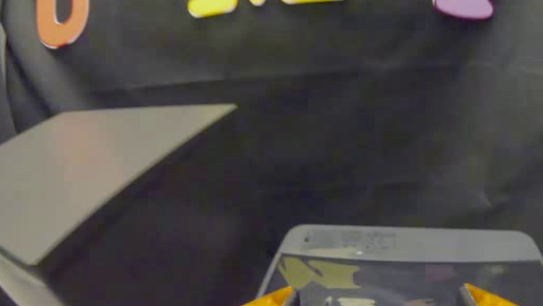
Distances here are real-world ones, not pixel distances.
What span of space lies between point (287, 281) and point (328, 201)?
0.461 metres

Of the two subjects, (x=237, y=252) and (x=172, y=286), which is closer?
(x=172, y=286)

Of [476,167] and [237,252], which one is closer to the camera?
[237,252]

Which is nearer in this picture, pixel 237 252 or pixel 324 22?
pixel 237 252

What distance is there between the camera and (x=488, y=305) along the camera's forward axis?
0.337 feet

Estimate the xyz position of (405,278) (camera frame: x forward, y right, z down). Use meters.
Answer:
(0.380, 0.162, 0.186)

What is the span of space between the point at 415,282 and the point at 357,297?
0.078 m

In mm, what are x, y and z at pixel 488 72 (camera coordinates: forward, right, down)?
(590, 446, -207)

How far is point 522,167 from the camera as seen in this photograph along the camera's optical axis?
60.5 cm

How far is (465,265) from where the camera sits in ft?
1.165

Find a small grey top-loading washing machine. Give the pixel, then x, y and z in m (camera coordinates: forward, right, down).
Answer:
(396, 272), at (0.389, 0.152, 0.179)

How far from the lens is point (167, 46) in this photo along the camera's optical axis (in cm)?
76.8

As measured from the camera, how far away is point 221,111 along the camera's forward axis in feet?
1.365

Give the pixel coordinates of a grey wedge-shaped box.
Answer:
[70,184]

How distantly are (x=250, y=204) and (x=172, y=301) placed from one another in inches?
8.26

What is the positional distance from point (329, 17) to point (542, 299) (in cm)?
67.7

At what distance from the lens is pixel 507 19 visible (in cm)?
52.0

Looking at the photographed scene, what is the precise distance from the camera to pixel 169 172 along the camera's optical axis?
31.8cm

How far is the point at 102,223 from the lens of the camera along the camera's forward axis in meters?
0.235
